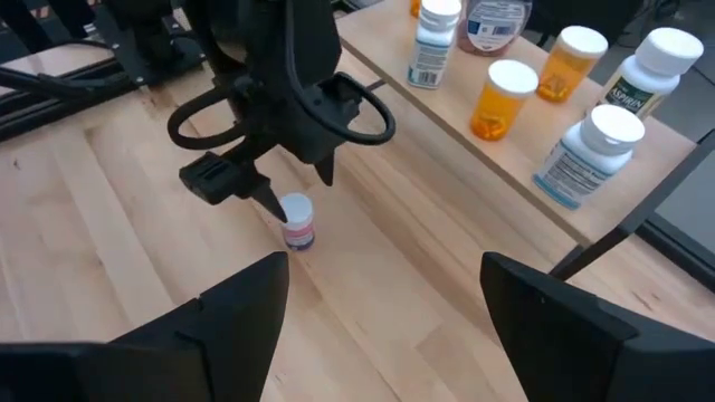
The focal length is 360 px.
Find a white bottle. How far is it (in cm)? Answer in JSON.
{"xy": [592, 152], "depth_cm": 28.0}
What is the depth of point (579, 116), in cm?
39.3
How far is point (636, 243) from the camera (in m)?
0.481
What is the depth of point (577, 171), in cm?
29.7
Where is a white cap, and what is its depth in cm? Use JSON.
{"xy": [668, 51], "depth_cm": 30.6}
